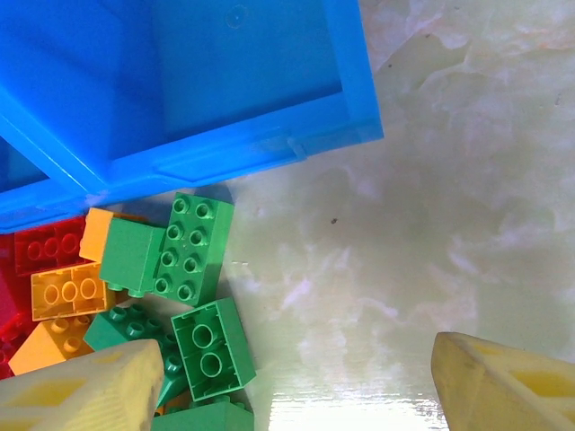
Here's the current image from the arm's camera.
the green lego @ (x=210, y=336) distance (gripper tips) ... 12 cm
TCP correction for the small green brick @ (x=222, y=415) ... left by 4 cm / down by 10 cm
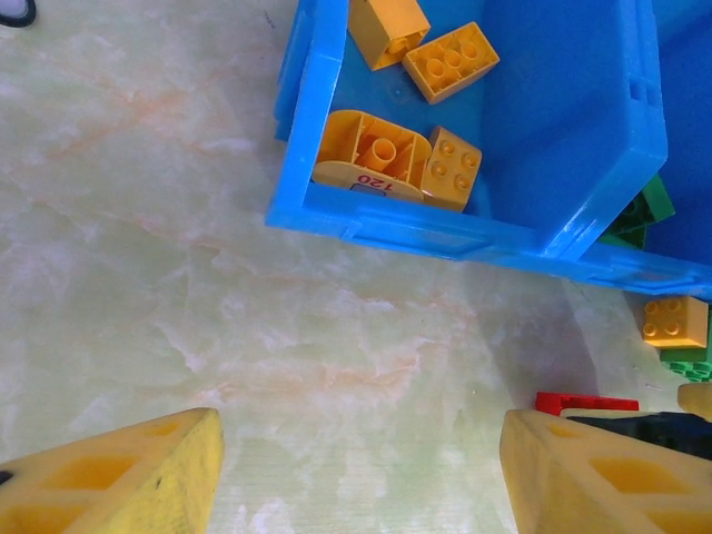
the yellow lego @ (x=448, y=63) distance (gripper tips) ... 25 cm
